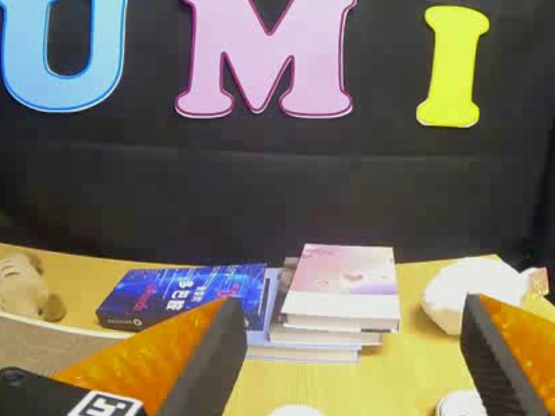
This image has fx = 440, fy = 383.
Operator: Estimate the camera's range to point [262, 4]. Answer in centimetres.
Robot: 82.7
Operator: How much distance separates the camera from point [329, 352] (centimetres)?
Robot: 59.8
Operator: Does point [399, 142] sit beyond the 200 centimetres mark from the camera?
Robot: no
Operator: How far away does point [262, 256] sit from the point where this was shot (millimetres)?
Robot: 1003
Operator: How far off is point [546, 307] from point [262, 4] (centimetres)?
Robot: 88.5
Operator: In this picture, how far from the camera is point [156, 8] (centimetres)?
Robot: 81.3
